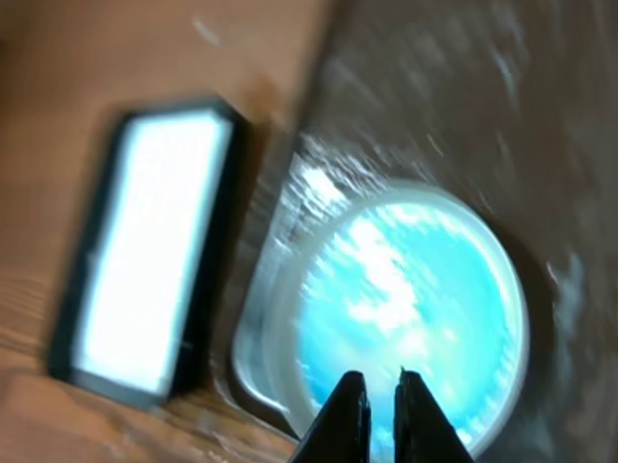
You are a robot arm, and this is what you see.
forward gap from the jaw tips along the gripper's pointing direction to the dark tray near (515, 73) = 29 centimeters.
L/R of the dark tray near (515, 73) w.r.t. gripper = Right.
